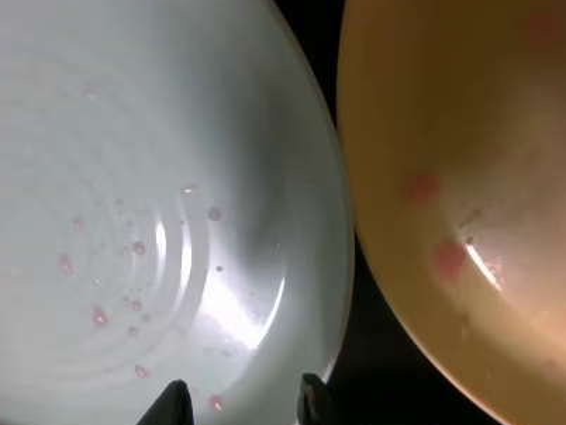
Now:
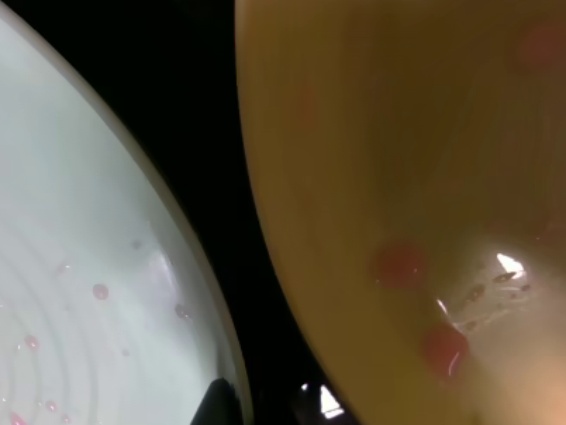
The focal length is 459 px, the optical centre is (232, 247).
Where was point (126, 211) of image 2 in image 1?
[204, 138]
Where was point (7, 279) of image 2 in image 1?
[99, 194]
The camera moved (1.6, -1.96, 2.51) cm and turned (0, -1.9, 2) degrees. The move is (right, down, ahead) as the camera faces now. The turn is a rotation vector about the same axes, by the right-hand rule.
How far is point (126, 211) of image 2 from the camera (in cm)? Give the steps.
Same point in image 1: (204, 138)
Lens distortion: small
Without the rotation = (204, 138) rotated by (0, 1.9, -2) degrees = (215, 139)
Disparity in x = 215 - 126 = 89 px
Pixels from centre = 215 - 232 = -17 px
Depth = (focal length × move right - pixels from centre × move ahead) / disparity = (459 × 1.6 - (-17) × 2.51) / 89 = (734.4 - (-42.67)) / 89 = 777.07 / 89 = 8.7 cm
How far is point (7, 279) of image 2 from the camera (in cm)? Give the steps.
Same point in image 1: (99, 194)
Lens distortion: small
Without the rotation = (99, 194) rotated by (0, 1.9, -2) degrees = (114, 199)
Disparity in x = 114 - 7 = 107 px
Pixels from centre = 114 - 232 = -118 px
Depth = (focal length × move right - pixels from centre × move ahead) / disparity = (459 × 1.6 - (-118) × 2.51) / 107 = (734.4 - (-296.18)) / 107 = 1030.58 / 107 = 9.6 cm
